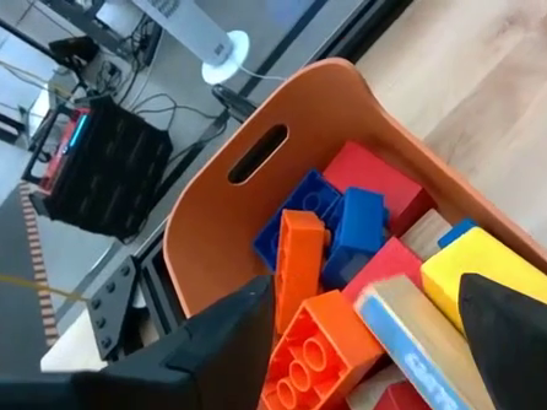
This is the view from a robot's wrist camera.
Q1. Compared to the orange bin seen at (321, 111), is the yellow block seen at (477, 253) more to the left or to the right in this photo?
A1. Right

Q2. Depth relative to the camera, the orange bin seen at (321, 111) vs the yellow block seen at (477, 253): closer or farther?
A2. Farther

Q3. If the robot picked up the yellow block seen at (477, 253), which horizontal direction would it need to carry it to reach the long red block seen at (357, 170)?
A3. Left

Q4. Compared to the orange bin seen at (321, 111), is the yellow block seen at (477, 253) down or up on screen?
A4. Down

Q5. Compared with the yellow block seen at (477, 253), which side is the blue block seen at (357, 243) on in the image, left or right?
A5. Left

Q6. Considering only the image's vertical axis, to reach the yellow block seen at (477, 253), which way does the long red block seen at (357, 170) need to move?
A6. Down

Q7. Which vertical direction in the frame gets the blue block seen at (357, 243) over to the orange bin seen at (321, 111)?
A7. Up

